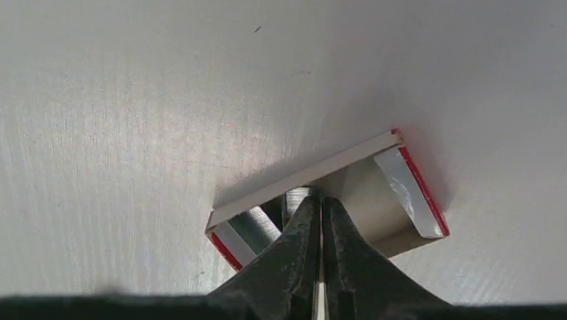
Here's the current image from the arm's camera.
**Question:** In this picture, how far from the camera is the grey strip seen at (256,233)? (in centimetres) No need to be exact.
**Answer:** 15 centimetres

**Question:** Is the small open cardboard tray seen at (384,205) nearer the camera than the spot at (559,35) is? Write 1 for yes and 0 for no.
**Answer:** 0

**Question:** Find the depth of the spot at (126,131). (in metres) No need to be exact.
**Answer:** 0.15 metres

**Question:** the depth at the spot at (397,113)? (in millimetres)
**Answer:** 133 millimetres

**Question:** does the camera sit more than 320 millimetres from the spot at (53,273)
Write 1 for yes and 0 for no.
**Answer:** 0

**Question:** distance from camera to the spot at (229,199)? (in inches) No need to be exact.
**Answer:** 6 inches

